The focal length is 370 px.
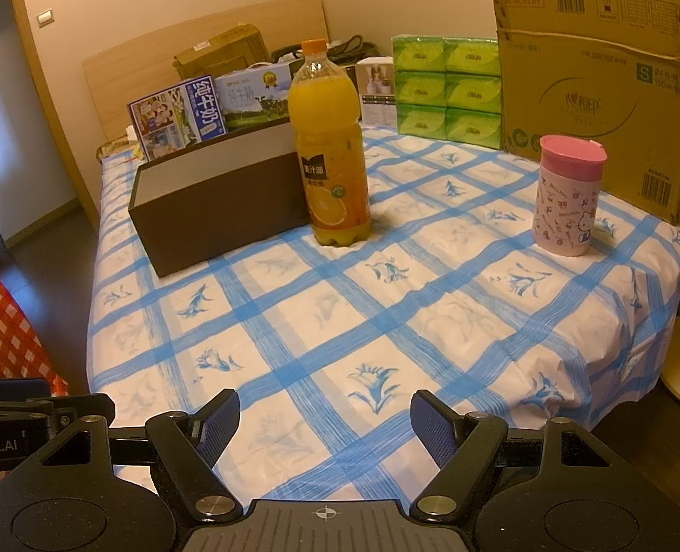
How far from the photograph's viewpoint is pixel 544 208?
1.413 feet

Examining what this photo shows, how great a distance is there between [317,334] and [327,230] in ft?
0.570

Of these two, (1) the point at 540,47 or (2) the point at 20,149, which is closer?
(1) the point at 540,47

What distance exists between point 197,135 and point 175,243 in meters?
0.768

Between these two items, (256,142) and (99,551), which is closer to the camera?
(99,551)

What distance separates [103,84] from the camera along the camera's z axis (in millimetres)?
1417

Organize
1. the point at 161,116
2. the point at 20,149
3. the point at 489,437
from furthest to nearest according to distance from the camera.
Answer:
the point at 20,149 → the point at 161,116 → the point at 489,437

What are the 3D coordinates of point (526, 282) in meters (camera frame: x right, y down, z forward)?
(0.214, 0.004, 0.398)

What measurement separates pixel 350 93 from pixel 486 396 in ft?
1.194

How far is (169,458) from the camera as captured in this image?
67 mm

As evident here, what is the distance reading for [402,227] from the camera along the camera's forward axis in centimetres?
52.6

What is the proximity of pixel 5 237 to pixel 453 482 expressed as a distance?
11.858 feet

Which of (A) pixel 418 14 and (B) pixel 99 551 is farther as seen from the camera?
(A) pixel 418 14

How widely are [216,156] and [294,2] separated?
65.39 inches

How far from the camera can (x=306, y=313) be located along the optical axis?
0.417 m

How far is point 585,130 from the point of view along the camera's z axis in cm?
53.4

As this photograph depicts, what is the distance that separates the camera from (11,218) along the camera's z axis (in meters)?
2.227

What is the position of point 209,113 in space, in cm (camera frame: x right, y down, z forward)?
(-41.6, -53.6, 110.2)

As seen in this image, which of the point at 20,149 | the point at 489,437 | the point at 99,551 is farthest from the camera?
the point at 20,149

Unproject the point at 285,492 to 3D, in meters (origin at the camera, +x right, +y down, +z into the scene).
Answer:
(-0.041, 0.164, 0.251)

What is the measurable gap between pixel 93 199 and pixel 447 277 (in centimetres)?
198.4

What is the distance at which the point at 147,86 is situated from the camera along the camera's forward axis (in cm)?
153.4

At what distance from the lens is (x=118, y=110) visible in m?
1.516
